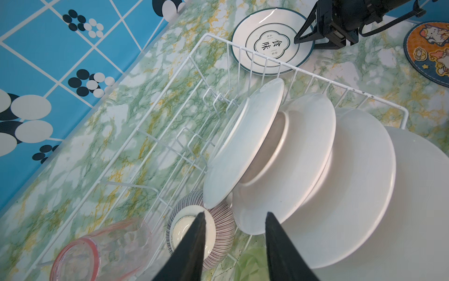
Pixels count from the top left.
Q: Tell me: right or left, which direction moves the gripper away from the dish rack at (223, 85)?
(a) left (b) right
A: (b) right
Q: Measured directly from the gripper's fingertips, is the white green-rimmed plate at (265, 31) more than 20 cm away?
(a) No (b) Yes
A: (b) Yes
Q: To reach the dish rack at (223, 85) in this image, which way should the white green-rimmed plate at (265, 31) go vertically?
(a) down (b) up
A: (a) down
